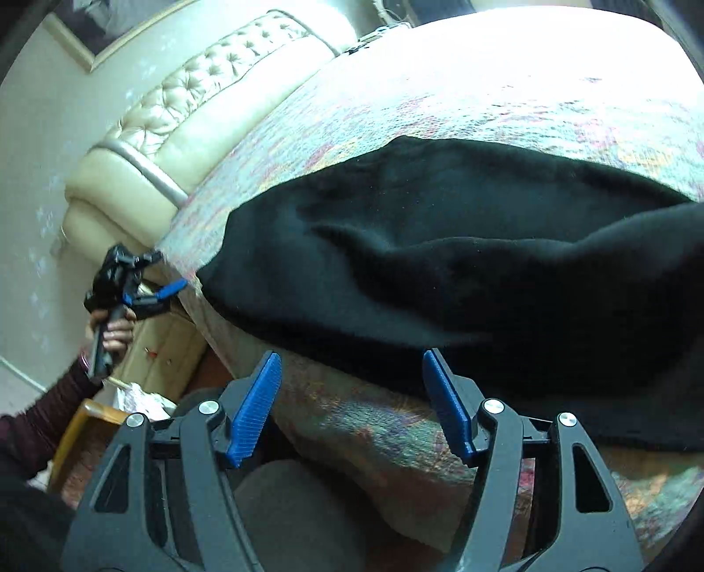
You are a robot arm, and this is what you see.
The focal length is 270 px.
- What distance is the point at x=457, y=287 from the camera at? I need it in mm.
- 155 mm.
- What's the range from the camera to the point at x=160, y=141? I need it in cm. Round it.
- 80 cm.
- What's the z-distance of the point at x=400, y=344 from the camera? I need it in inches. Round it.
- 6 in.
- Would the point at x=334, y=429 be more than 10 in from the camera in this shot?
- Nope.
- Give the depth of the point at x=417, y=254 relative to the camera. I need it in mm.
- 177 mm.
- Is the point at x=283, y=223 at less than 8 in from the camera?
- Nope.
